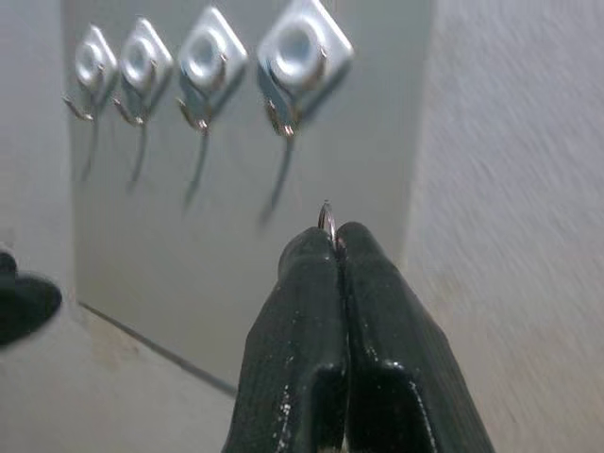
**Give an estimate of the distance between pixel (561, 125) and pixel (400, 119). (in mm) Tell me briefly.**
roughly 58 millimetres

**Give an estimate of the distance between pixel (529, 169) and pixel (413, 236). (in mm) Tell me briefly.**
roughly 52 millimetres

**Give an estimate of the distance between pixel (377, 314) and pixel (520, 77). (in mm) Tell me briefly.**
roughly 124 millimetres

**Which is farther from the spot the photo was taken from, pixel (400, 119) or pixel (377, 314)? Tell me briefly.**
Pixel (400, 119) is further.

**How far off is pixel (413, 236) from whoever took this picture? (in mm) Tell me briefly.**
Its depth is about 170 millimetres.

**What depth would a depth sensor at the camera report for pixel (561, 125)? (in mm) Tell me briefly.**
It's roughly 136 millimetres from the lens.

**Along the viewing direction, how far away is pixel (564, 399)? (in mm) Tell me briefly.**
Pixel (564, 399) sits about 149 millimetres away.

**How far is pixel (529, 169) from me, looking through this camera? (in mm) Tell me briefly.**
143 millimetres, roughly.

